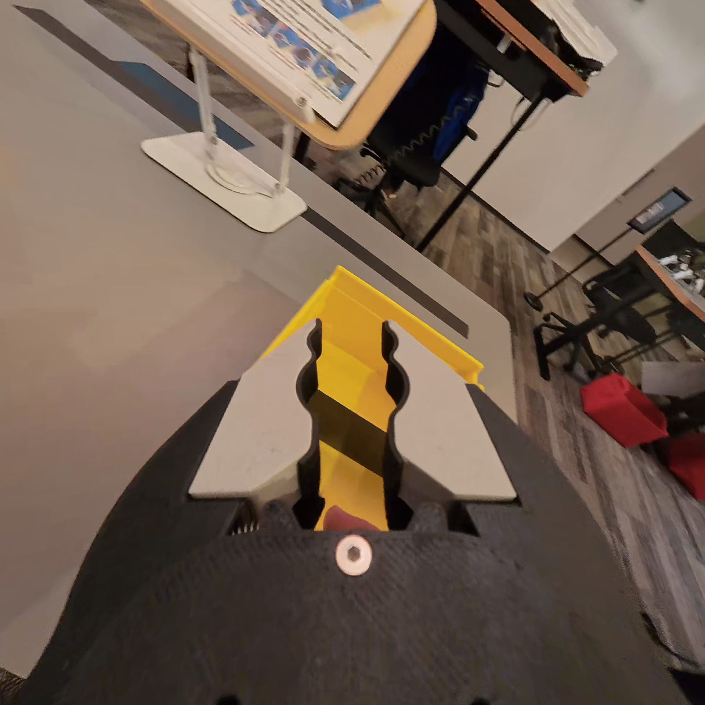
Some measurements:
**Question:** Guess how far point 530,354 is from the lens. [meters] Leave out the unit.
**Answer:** 2.290

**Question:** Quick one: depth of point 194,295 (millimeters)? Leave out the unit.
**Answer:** 347

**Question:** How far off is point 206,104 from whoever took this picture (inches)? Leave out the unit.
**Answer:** 18.0

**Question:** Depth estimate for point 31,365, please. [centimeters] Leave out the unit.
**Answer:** 23.9

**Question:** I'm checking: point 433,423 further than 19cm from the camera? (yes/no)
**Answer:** no

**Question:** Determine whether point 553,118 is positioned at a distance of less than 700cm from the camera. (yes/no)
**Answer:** yes

